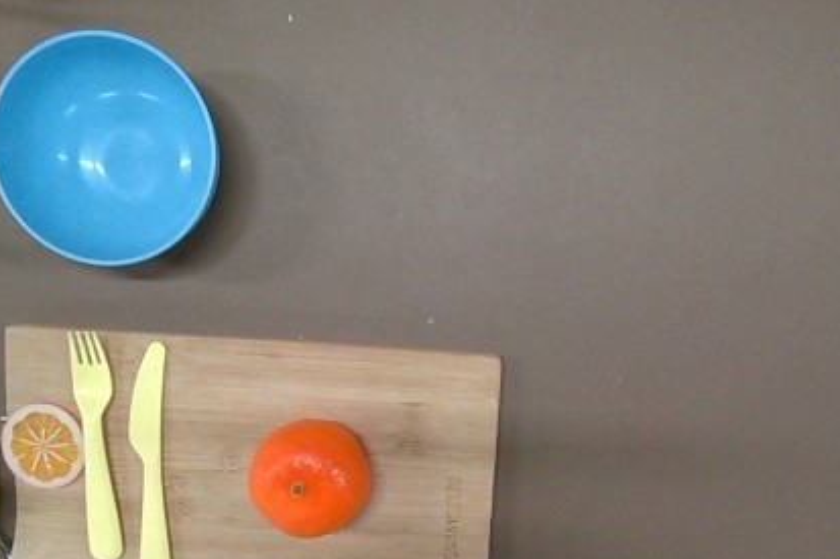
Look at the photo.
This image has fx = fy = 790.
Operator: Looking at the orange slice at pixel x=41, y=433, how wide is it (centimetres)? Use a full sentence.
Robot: In reality, the orange slice at pixel x=41, y=433 is 5.5 centimetres wide.
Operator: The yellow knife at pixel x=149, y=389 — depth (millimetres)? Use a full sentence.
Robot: The yellow knife at pixel x=149, y=389 sits 526 millimetres from the camera.
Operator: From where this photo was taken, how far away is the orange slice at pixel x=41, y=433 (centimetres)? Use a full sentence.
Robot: The camera sees the orange slice at pixel x=41, y=433 at a depth of 52.9 centimetres.
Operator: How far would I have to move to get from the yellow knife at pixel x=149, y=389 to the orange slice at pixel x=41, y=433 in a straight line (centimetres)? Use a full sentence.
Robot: A string stretched from the yellow knife at pixel x=149, y=389 to the orange slice at pixel x=41, y=433 would measure 8.1 centimetres.
